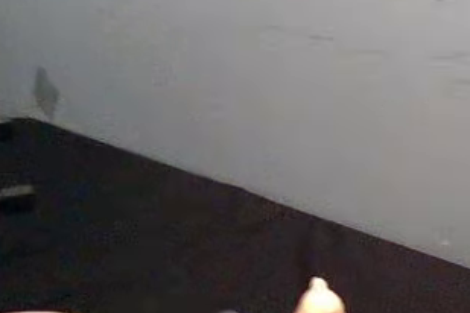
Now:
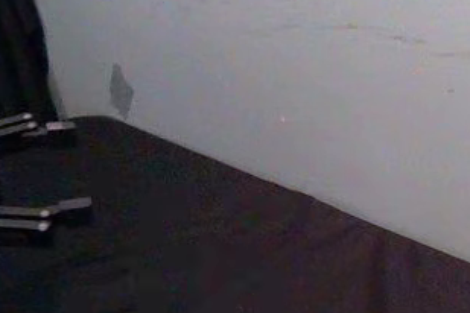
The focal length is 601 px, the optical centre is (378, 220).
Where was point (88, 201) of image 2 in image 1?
[31, 189]
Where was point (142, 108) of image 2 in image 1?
[68, 109]
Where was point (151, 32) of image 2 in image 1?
[77, 34]
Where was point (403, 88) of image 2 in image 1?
[323, 83]
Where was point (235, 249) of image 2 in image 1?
[169, 237]
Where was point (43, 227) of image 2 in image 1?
out of view
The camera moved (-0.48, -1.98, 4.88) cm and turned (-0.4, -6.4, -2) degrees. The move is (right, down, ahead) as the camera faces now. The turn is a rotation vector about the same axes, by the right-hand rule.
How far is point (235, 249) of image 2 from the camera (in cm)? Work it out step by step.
Match in image 1: (169, 237)
Lens distortion: small
With the camera's turn undone = (169, 237) rotated by (0.4, 6.4, 2) degrees = (241, 226)
Parallax in y = 226 - 249 = -23 px
Pixels from centre = 226 - 220 = 6 px
Depth = (focal length * move down - pixels from centre * move ahead) / parallax = (601 * (-1.98) - 6 * 4.88) / (-23) = (-1189.98 - 29.28) / (-23) = -1219.26 / (-23) = 53.0 cm
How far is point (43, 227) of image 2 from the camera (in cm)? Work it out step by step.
Match in image 1: out of view, so can't triangulate
Estimated depth ≈ 34.7 cm
